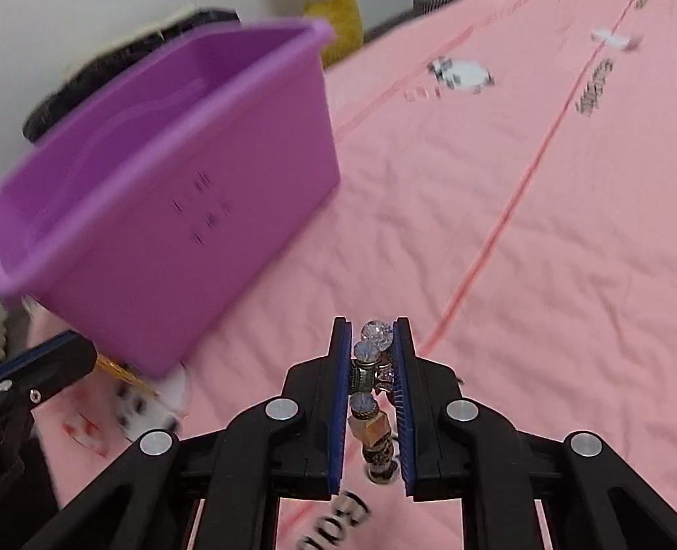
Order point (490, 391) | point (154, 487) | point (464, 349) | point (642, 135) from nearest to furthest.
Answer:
point (154, 487)
point (490, 391)
point (464, 349)
point (642, 135)

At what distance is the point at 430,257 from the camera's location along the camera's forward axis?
354 mm

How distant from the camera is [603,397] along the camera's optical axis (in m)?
0.23

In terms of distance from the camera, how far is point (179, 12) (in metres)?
1.05

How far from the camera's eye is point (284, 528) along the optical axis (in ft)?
0.80

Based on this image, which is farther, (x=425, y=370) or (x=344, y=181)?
(x=344, y=181)

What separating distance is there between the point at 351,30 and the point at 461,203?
1.41 meters

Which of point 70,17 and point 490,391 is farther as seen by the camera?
point 70,17

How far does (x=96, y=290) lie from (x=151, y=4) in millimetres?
1496

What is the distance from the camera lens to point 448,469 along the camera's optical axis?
6.9cm

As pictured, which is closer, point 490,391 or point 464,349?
point 490,391

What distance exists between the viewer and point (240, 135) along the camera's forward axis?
11.38 inches

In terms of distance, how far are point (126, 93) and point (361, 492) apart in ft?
1.54

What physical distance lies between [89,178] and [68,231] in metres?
0.25

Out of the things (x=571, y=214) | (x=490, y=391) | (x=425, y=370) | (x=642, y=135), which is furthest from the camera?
(x=642, y=135)

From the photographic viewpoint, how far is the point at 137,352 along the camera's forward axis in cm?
30.5

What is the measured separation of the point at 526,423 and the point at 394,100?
0.45m

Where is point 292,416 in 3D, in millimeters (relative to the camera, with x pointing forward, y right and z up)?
(81, -10, -30)

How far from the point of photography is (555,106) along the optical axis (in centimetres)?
43.9

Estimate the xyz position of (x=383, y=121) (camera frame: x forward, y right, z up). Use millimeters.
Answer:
(498, 57, 202)

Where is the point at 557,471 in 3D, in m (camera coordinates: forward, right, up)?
(0.065, 0.043, -0.041)

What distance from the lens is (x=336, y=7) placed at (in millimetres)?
1379

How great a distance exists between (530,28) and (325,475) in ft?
2.70
